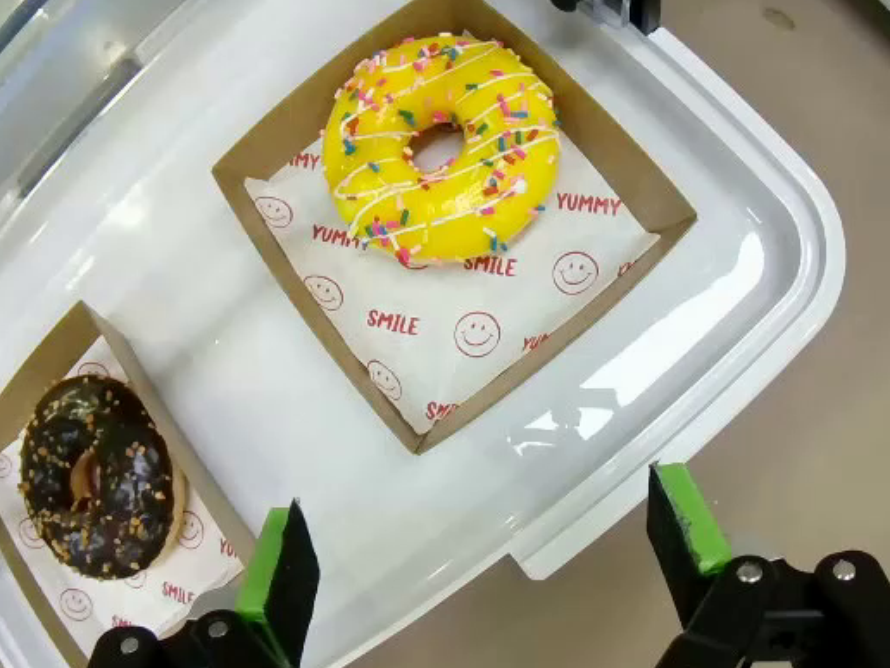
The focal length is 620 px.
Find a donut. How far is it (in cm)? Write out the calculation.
Position in the image: (461, 211)
Opposite edges: (325, 164), (557, 131)
Apparent span = sqrt((557 - 325)^2 + (164 - 131)^2) = 234 px
Actual span: about 8.8 cm
Distance from the camera = focal length * actual span / apparent span = 620 * 8.8 / 234 = 23.3 cm
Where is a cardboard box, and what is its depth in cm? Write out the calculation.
Position in the image: (449, 6)
Opposite edges: (307, 321), (584, 90)
Apparent span = sqrt((584 - 307)^2 + (321 - 90)^2) = 361 px
Actual span: about 13.8 cm
Distance from the camera = focal length * actual span / apparent span = 620 * 13.8 / 361 = 23.7 cm
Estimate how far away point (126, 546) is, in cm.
22.4
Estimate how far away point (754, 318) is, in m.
0.22
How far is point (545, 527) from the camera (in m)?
0.21
